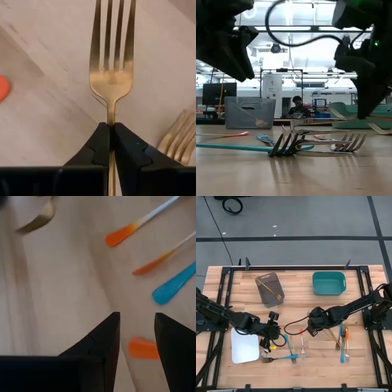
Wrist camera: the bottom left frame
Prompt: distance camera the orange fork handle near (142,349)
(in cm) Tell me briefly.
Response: 19.7 cm, roughly.

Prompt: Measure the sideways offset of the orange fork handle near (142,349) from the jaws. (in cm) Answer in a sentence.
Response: My estimate is 1.0 cm to the right.

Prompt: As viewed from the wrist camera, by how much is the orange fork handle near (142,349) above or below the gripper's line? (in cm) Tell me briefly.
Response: About 7.0 cm down.

